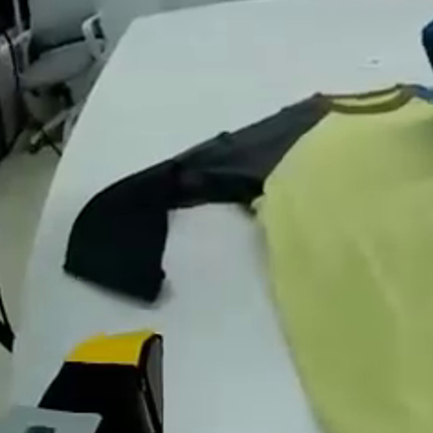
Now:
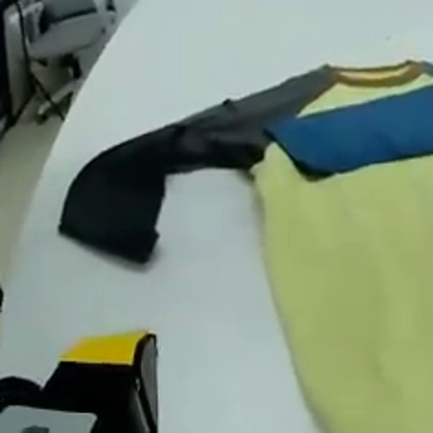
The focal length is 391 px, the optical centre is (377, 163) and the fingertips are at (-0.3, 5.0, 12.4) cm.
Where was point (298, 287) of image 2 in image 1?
[305, 317]
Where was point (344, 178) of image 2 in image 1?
[343, 207]
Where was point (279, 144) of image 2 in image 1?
[278, 176]
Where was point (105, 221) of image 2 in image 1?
[110, 260]
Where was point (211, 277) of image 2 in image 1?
[220, 312]
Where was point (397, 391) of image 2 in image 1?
[406, 412]
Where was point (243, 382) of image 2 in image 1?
[255, 411]
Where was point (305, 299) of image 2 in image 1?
[312, 329]
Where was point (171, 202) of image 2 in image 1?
[174, 239]
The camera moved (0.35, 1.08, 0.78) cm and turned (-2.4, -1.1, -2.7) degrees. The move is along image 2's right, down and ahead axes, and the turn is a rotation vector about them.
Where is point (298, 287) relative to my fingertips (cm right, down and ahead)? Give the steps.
Match in image 1: (305, 317)
Lens distortion: too large to triangulate
Estimated depth ~ 24.6 cm
Right of the camera ~ -5.3 cm
Down from the camera ~ 8.2 cm
From the fingertips = (right, down, depth) - fingertips = (-5.3, 8.2, 24.6) - (-0.3, 5.0, 12.4) = (-5.0, 3.2, 12.2) cm
If I closed now, would that point be between the fingertips? no
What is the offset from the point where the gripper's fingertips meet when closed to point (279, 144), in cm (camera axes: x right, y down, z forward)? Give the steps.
Match in image 1: (278, 176)
Lens distortion: too large to triangulate
Estimated depth ~ 35.6 cm
Right of the camera ~ -9.1 cm
Down from the camera ~ -1.8 cm
From the fingertips = (right, down, depth) - fingertips = (-9.1, -1.8, 35.6) - (-0.3, 5.0, 12.4) = (-8.8, -6.8, 23.2) cm
If I closed now, would that point be between the fingertips? no
